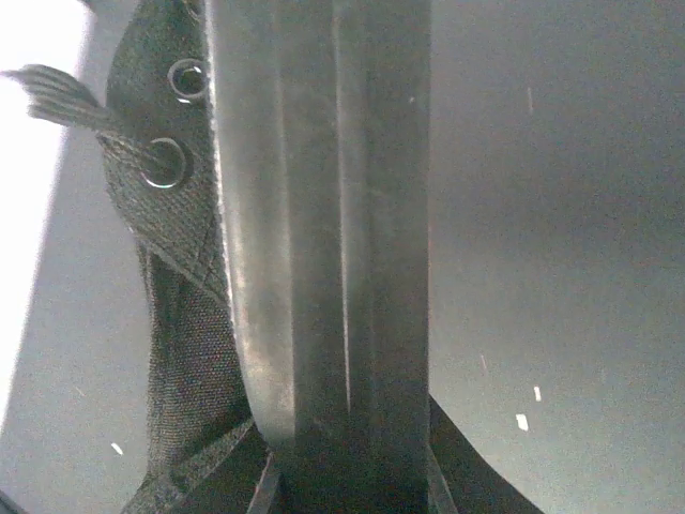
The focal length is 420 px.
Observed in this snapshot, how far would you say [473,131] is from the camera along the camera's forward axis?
27.1 cm

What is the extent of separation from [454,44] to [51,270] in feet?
1.768

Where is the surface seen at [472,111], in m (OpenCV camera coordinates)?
(0.088, -0.096, 0.274)

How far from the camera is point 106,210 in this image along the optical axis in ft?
1.606

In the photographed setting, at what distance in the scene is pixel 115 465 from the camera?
1.313 feet

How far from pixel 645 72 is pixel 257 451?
276mm

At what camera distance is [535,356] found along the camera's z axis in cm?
23.0

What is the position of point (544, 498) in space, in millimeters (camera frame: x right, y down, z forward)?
(107, 125, 216)

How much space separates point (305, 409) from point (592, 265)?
0.713ft

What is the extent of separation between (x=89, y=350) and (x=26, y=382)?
0.144m

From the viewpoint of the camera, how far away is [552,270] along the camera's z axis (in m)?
0.233

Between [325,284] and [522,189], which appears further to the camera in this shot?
[522,189]

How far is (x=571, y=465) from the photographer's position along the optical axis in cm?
21.2

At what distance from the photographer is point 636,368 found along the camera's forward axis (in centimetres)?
20.5

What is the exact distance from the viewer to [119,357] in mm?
427

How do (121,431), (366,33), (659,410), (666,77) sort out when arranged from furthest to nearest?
1. (121,431)
2. (666,77)
3. (659,410)
4. (366,33)

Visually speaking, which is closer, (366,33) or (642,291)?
(366,33)

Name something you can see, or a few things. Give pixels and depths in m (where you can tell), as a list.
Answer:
- sole (321, 214): 0.054 m
- eyelets (167, 163)
